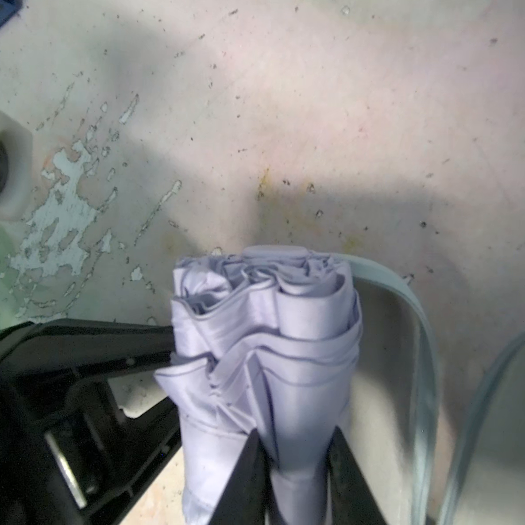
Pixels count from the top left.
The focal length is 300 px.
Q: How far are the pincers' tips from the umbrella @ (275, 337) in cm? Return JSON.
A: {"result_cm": 4.0}
